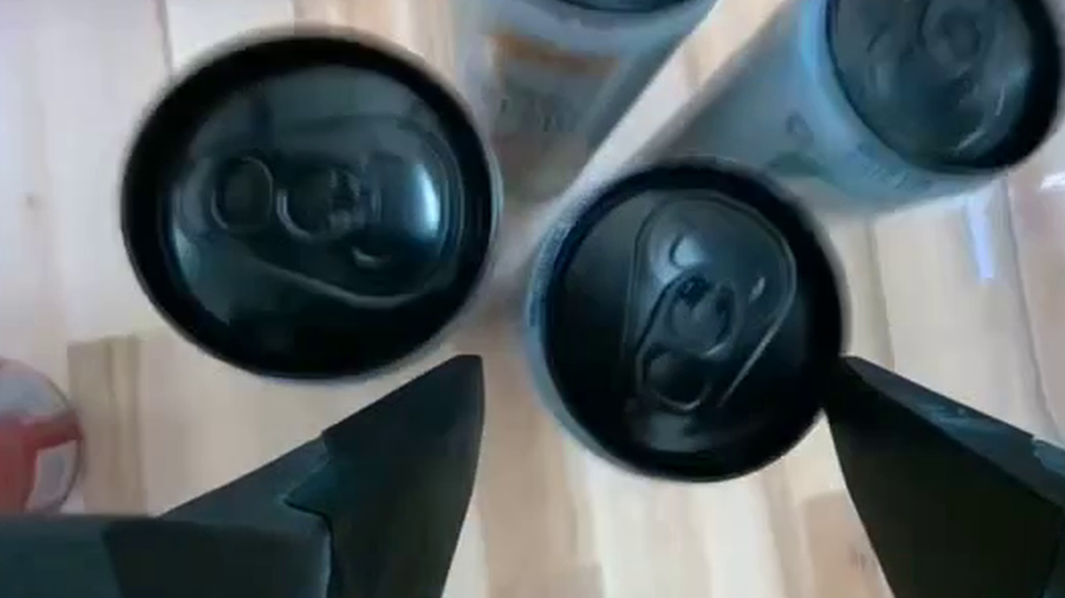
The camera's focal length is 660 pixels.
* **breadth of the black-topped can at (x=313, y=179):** 0.053 m.
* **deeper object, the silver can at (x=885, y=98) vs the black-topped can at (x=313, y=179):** The silver can.
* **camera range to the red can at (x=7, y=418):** 0.191 m.
